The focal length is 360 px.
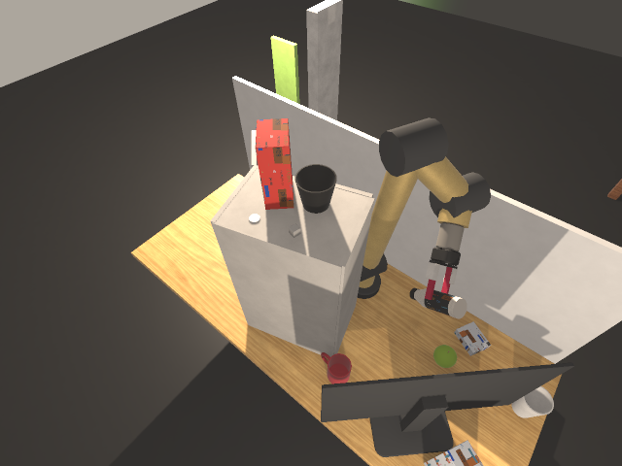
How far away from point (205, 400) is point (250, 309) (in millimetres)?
843

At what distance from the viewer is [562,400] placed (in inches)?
64.73

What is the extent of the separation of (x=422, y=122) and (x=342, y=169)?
0.61m

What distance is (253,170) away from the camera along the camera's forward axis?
907mm

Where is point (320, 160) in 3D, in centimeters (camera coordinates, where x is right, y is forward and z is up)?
(3.5, 137.5, 27.8)

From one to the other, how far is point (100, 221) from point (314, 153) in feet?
5.70

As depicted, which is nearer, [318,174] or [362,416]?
[318,174]

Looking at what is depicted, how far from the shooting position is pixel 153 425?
1.60 meters

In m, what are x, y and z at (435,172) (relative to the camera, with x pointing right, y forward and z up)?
(0.265, 0.759, 0.129)

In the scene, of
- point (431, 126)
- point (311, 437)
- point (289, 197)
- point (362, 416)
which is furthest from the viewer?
point (311, 437)

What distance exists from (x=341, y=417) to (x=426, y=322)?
466mm

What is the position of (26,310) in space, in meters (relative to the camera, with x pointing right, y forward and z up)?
(-1.566, 1.972, -0.426)

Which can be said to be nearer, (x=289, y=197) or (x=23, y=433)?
(x=289, y=197)

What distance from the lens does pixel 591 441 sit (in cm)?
154.1

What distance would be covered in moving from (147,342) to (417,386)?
155.5 cm

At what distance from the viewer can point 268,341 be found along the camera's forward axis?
1.19m

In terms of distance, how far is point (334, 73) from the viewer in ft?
5.53

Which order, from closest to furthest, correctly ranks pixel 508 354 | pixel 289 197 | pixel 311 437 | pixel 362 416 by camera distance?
pixel 289 197 → pixel 362 416 → pixel 508 354 → pixel 311 437

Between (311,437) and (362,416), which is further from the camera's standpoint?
(311,437)

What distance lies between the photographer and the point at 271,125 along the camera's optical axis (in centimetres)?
72.9

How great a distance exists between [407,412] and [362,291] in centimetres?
42.4

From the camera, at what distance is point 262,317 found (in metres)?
1.11

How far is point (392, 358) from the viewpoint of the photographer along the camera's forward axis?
114.4 centimetres
